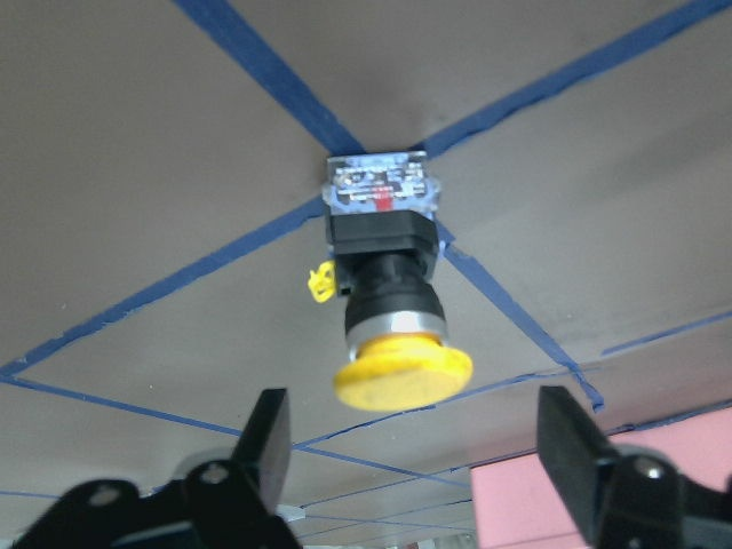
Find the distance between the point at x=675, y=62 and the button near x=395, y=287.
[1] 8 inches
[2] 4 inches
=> [2] 4 inches
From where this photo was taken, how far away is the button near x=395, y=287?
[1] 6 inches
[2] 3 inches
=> [1] 6 inches
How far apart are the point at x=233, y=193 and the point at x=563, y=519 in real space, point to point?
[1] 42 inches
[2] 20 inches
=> [2] 20 inches
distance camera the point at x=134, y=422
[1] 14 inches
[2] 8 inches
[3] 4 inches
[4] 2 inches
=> [1] 14 inches
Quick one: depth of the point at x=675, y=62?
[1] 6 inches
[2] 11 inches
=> [1] 6 inches
